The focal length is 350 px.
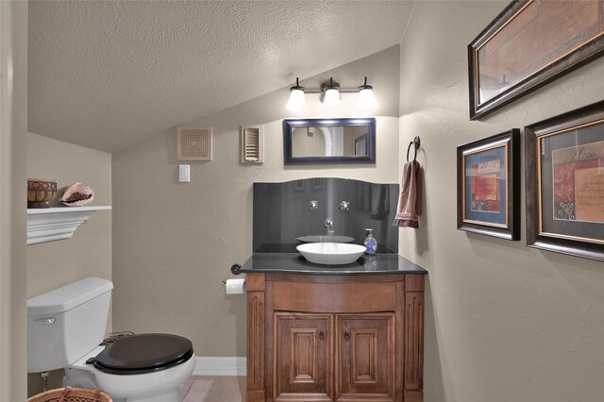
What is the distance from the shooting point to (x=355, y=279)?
194 cm

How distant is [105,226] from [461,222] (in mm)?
2235

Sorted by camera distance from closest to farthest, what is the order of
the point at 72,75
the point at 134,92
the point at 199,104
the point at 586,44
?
the point at 586,44, the point at 72,75, the point at 134,92, the point at 199,104

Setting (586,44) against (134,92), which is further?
(134,92)

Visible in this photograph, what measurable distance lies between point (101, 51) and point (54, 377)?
1771 millimetres

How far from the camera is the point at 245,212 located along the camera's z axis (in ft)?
8.26

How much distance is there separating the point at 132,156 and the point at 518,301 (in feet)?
7.98

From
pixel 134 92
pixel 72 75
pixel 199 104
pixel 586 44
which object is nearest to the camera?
pixel 586 44

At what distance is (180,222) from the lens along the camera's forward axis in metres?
2.52

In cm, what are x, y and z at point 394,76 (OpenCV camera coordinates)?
(65, -87, 249)

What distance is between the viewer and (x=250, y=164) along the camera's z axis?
252 centimetres

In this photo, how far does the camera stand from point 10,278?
0.37 metres

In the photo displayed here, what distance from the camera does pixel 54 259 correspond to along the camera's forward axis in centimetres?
192

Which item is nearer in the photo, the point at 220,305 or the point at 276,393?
the point at 276,393

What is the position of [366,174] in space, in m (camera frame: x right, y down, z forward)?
(0.46, -0.19, 2.50)

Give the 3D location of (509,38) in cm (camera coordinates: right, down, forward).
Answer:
(68, -53, 116)

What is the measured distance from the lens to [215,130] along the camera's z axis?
2.52m

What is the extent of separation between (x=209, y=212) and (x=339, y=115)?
116 centimetres

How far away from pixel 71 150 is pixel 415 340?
224 centimetres

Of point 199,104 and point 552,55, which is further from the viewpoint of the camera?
point 199,104

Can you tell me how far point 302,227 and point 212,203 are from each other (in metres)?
0.66

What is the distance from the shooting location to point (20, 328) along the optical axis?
1.27ft

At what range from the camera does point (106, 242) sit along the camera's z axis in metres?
2.45
